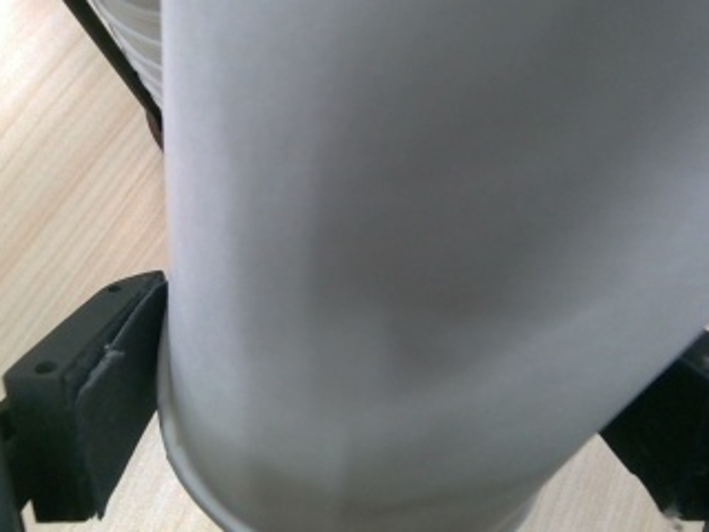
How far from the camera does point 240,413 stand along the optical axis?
0.212 ft

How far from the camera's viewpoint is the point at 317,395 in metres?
0.060

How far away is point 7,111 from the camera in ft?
0.773

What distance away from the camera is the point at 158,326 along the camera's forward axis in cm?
7.9

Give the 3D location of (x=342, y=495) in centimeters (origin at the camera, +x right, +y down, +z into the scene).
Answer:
(-0.2, 3.4, 7.0)

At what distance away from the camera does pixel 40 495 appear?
59 mm

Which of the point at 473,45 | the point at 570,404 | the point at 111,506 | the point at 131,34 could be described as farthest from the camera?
the point at 111,506

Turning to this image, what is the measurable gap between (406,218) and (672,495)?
0.054m

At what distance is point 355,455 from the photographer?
6.5 cm

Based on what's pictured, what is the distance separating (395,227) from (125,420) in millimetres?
50

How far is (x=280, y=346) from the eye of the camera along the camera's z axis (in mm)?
57

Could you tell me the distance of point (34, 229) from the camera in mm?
221

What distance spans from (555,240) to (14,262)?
0.811ft

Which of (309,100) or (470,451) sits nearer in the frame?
(309,100)

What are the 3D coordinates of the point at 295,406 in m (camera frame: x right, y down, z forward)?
(-0.008, 0.018, 0.061)

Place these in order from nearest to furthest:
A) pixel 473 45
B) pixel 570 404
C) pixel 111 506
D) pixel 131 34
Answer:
pixel 473 45, pixel 570 404, pixel 131 34, pixel 111 506

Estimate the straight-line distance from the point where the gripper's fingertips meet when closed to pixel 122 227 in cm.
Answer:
16.1

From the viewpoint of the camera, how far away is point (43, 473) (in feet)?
0.188

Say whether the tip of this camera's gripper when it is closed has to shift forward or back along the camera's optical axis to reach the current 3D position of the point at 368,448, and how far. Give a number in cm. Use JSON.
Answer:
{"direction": "back", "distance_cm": 4.9}

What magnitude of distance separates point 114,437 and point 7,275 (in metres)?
0.199

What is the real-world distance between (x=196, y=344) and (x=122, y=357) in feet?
0.040

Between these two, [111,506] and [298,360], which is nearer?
[298,360]

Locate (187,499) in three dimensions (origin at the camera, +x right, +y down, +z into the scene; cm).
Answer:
(-7.1, 10.0, 19.9)

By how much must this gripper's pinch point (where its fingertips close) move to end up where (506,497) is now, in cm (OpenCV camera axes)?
(2.3, 2.9, -3.7)

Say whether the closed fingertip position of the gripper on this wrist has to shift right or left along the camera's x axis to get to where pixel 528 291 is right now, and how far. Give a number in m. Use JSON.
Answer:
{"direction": "right", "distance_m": 0.018}

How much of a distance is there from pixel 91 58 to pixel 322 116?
0.265 meters

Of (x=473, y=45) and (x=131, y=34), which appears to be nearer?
(x=473, y=45)
